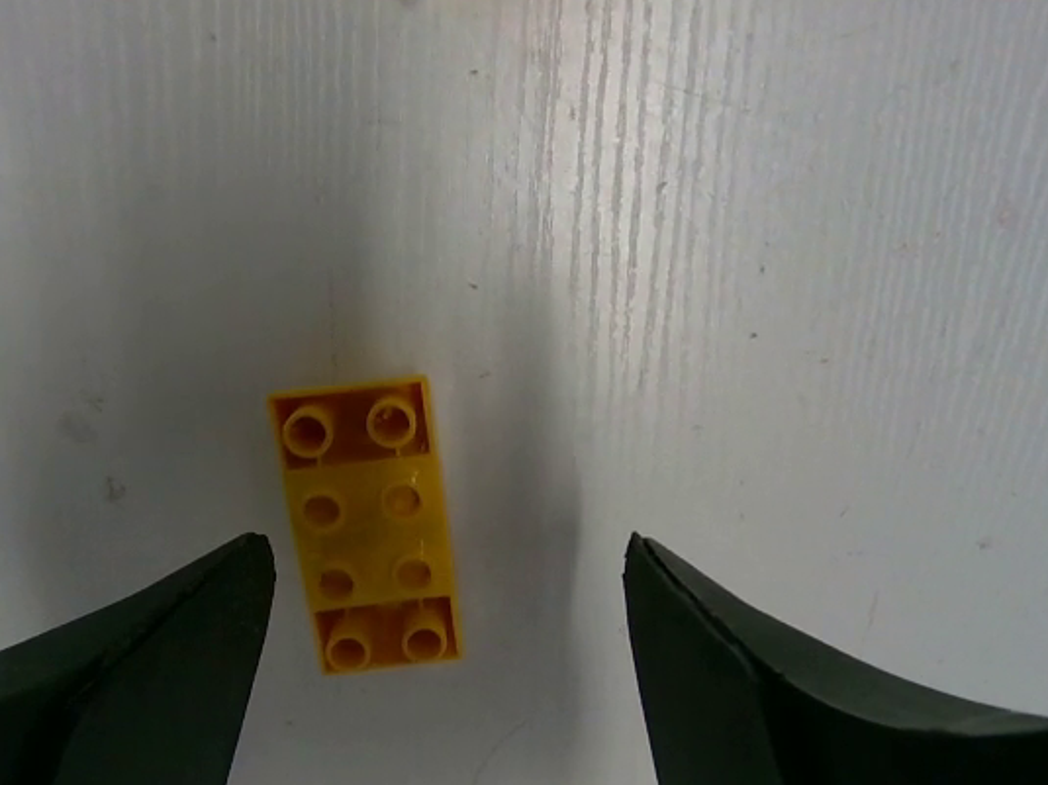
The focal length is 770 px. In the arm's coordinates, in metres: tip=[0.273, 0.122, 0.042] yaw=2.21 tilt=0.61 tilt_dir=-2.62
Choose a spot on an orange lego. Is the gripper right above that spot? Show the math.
Orange lego: at (363, 480)
Spot straight below the gripper: (444, 533)
Gap right in the picture ≈ -0.015 m
Gap up in the picture ≈ 0.013 m
Picture right, in the arm's axes = (cos(yaw), sin(yaw)) = (cos(2.21), sin(2.21)) = (-0.597, 0.803)
Picture up, in the arm's axes = (-sin(yaw), cos(yaw)) = (-0.803, -0.597)
Move = gap right × picture right + gap up × picture up = -0.015 × (-0.597, 0.803) + 0.013 × (-0.803, -0.597) = (-0.001, -0.020) m
Target = tip + move = (0.273, 0.122) + (-0.001, -0.020) = (0.272, 0.102) m
Distance to move = √((-0.001)² + (-0.020)²) = 0.02002 m
Lined up (within 0.02 m)? 0.02002 ≥ 0.02, so no
